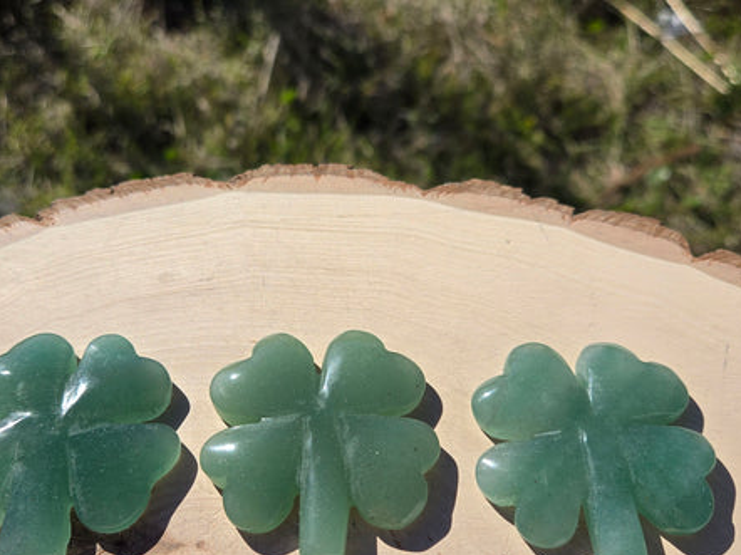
the translucent green crystal seen at (x=592, y=451) - width (centimeters):
5.3
